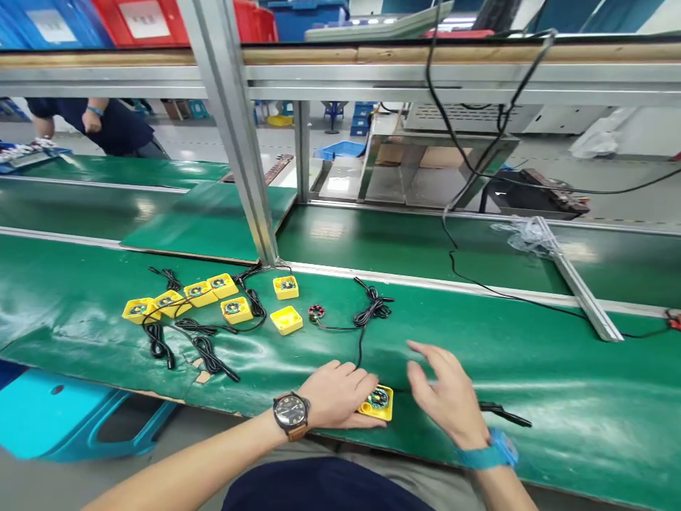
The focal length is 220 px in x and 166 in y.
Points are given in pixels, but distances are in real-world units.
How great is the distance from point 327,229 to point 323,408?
0.666 m

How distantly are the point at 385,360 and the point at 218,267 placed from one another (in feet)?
1.643

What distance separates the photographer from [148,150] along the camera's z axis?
140.8 cm

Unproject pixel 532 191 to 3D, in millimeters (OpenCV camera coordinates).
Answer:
(983, -440, 1353)

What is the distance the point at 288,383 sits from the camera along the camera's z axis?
385mm

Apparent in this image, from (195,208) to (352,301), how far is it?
0.721 m

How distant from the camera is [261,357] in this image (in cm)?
40.2

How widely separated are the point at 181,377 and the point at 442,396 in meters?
0.430

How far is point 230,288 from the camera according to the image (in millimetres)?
488

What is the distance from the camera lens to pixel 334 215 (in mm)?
874

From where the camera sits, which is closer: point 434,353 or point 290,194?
point 434,353

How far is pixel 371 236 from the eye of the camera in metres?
0.870

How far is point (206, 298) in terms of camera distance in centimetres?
47.3

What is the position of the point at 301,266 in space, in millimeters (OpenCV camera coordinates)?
(-115, 43, 630)

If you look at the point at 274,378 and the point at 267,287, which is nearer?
the point at 274,378

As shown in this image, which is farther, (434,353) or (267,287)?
(267,287)

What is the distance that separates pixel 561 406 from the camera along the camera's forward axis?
1.458ft

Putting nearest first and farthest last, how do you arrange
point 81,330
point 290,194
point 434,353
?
point 434,353 < point 81,330 < point 290,194

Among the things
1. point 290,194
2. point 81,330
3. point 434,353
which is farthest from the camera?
point 290,194

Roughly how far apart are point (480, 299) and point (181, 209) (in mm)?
1013

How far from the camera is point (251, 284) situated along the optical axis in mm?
550

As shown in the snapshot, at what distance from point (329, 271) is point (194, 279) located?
36.4cm

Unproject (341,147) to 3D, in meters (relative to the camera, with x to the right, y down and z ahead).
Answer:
(-0.005, -1.097, 1.755)
